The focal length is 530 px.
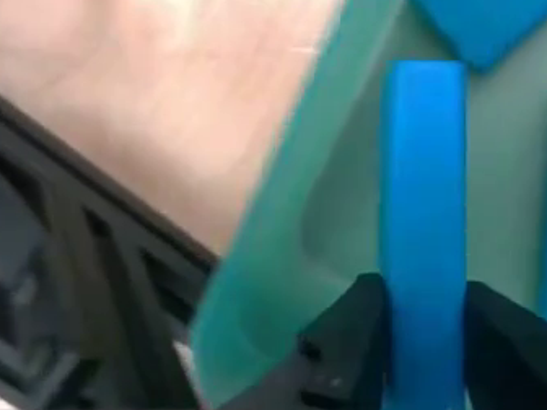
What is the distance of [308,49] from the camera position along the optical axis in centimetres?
15.2

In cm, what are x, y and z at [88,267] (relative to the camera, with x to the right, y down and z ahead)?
(-4.4, 1.5, 13.7)

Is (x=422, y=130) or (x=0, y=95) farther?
(x=0, y=95)

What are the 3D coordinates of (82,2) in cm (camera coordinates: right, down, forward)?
(-5.3, -5.8, 16.3)

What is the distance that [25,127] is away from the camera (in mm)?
169

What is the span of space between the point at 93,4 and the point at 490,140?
120 millimetres

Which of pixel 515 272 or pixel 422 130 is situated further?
pixel 515 272

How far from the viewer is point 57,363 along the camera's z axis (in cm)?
11.8

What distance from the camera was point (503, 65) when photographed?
0.135 meters

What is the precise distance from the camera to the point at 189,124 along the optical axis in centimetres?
16.6

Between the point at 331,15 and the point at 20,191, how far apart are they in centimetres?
9.6

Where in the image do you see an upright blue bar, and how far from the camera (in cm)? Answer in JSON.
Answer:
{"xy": [425, 243], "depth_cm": 9.0}

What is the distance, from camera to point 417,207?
9.0cm

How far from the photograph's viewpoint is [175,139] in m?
0.169

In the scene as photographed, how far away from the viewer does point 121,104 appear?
0.557ft

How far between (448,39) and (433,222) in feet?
0.200

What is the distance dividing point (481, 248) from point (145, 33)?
4.60 inches
